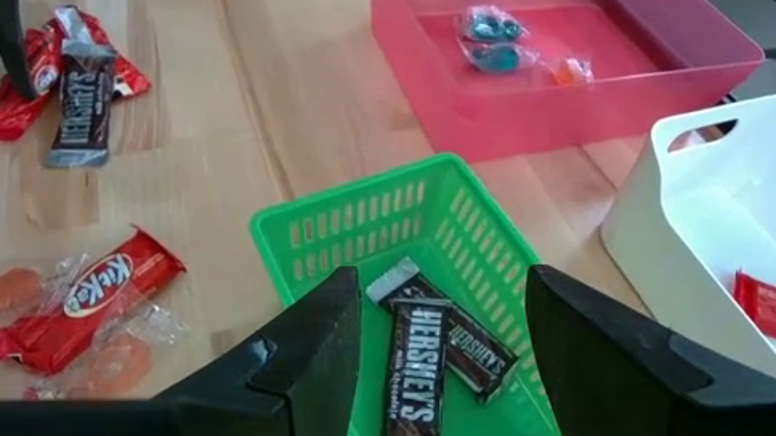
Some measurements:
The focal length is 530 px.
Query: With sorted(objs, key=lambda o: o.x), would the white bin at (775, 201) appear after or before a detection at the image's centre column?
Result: after
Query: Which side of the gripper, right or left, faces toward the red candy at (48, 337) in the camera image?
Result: left
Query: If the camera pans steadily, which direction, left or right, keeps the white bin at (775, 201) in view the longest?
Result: right
